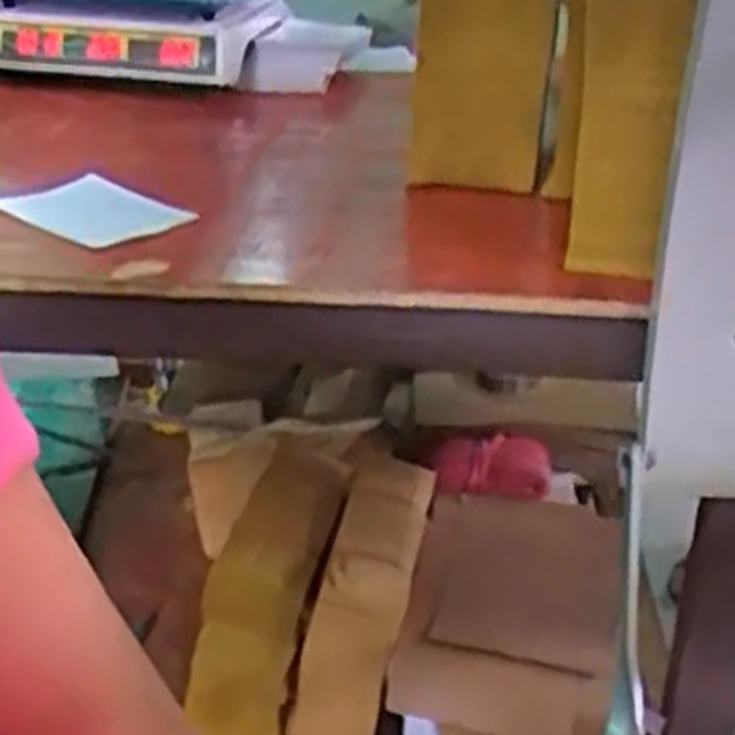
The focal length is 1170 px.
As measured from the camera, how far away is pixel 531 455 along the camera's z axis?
123.1cm

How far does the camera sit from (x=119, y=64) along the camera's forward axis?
1273mm

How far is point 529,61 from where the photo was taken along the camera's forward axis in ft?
3.230

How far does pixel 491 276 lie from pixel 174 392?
790 mm

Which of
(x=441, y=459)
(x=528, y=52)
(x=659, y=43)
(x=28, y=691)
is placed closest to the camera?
(x=28, y=691)

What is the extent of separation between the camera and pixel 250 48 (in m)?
1.281

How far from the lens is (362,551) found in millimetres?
1060

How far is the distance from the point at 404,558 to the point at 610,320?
1.188ft

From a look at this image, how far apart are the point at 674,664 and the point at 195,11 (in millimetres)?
824

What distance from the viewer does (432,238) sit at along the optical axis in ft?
3.272

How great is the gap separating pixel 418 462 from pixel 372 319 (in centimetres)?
33.9

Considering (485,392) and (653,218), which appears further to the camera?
(485,392)

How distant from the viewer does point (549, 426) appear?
4.268 feet

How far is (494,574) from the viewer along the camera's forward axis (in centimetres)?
104.7

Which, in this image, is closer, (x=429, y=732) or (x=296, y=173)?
(x=429, y=732)

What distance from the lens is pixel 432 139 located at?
1023 mm

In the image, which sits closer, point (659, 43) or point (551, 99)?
point (659, 43)

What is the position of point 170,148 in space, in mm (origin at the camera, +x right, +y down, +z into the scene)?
(-205, -226, 1233)

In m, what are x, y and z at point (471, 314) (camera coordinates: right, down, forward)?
(0.076, -0.038, 0.853)

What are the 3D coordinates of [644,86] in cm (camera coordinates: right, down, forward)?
(19.2, -19.4, 82.4)

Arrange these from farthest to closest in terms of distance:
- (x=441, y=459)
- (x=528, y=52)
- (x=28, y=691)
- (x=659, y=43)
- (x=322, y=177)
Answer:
(x=441, y=459)
(x=322, y=177)
(x=528, y=52)
(x=659, y=43)
(x=28, y=691)

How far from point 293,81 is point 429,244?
1.429 ft

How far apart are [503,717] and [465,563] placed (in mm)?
149
